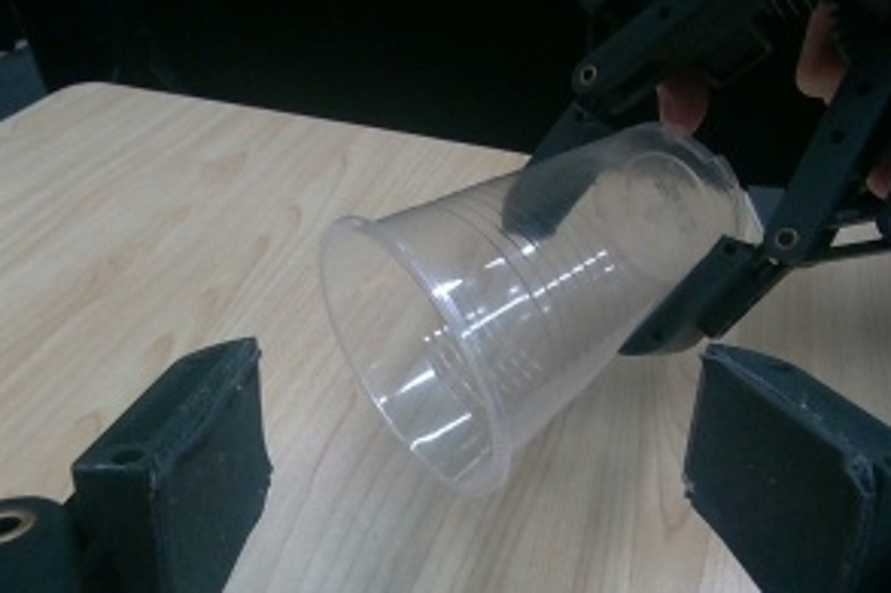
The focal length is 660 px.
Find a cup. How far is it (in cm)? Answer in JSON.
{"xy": [494, 287], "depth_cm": 13.0}
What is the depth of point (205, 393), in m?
0.085
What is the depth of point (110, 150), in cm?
42.6
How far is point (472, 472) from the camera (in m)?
0.155
